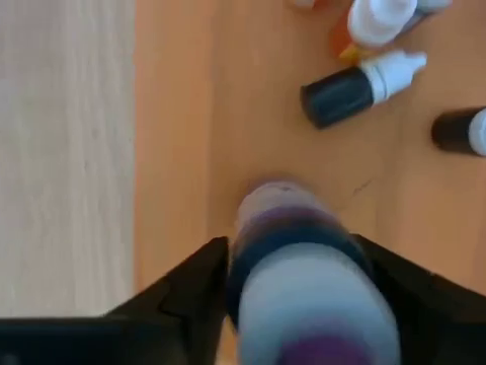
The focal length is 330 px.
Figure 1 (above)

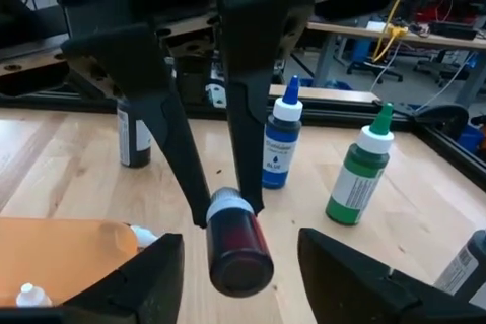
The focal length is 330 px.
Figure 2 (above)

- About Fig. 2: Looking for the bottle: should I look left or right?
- Right
